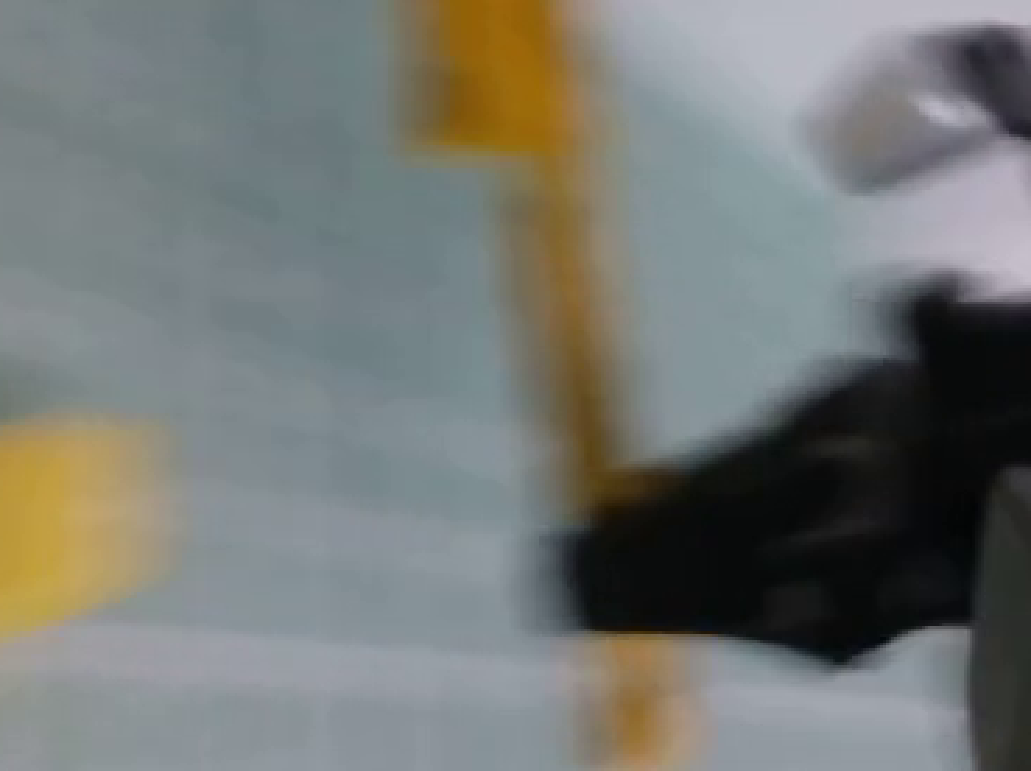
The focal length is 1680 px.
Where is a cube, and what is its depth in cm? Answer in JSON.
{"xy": [20, 526], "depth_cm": 45.4}
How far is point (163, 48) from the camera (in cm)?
61.8
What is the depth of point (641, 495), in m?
0.352
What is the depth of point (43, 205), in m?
0.523
